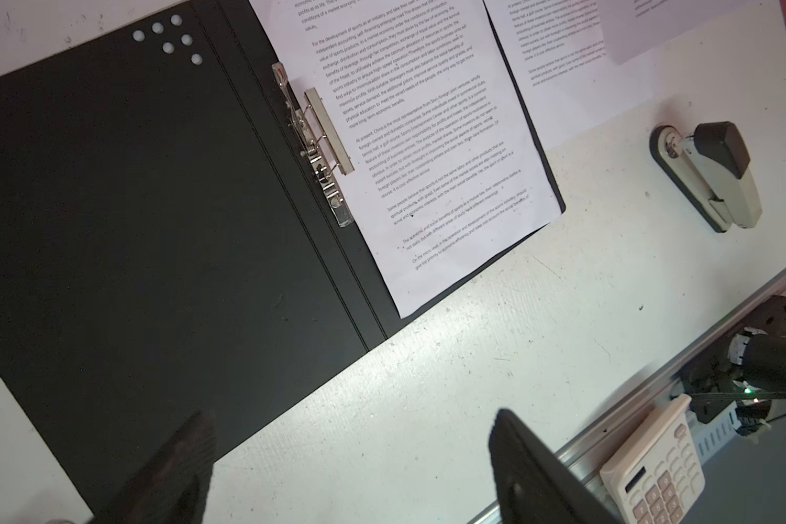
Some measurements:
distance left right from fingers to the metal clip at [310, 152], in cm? 2.6 left
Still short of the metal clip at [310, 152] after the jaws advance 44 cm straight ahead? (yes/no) No.
